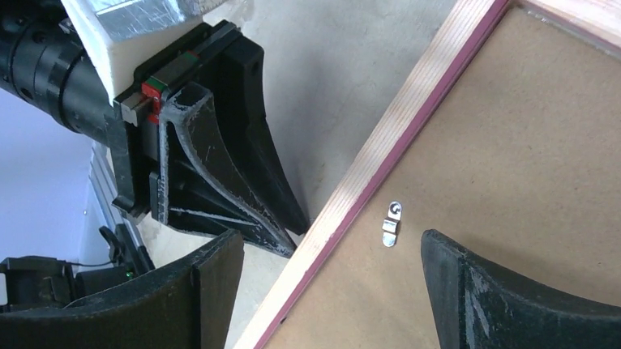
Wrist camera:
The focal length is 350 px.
Query: After going 0.5 in forward, am I still short of the small metal clip seen at [390, 226]? True or false?
Result: true
Query: Tell me how much farther the gripper must advance to line up with the brown backing board seen at [533, 172]. Use inches.
Result: 0.6 in more.
Query: What left-right shift would put the TCP in line with the small metal clip seen at [390, 226]? Use inches.
Result: 1.2 in right to line up with the small metal clip seen at [390, 226].
